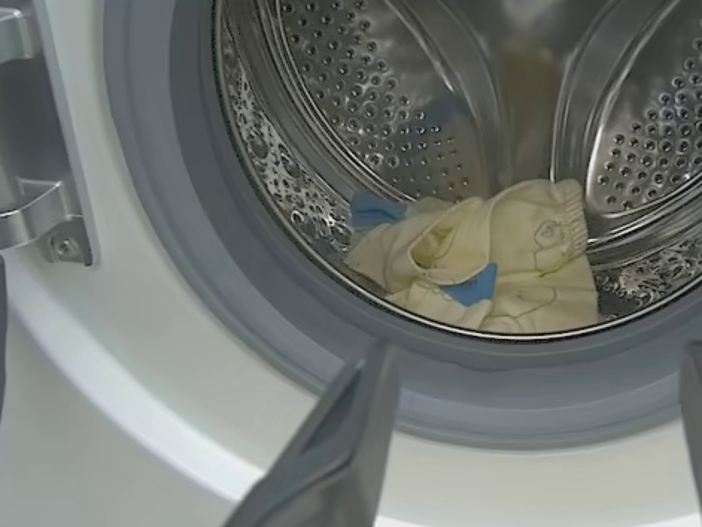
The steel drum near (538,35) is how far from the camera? Around 60.4 cm.
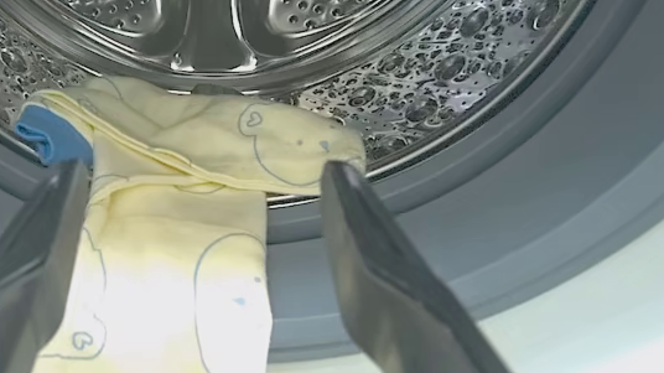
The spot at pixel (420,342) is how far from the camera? Around 8.4 cm.
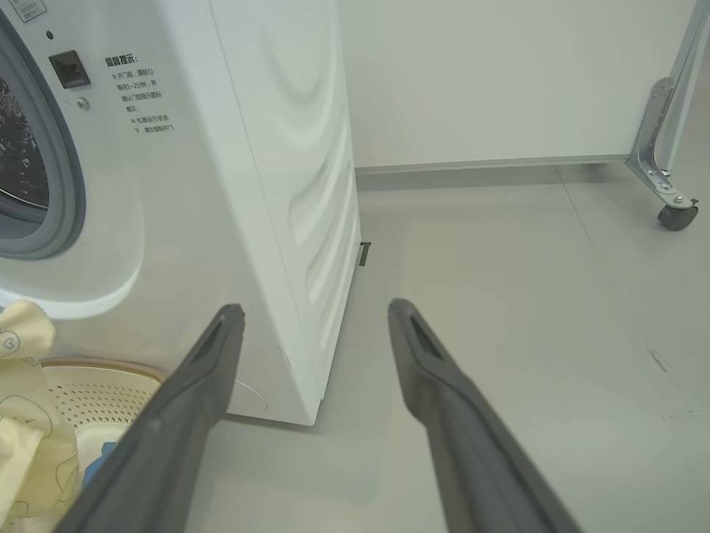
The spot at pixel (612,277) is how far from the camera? Around 67.7 cm.
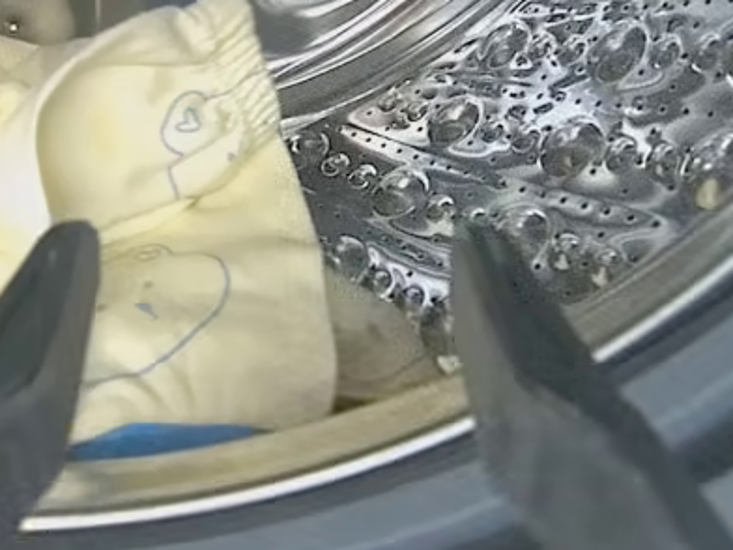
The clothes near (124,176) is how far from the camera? Around 30.0 cm.
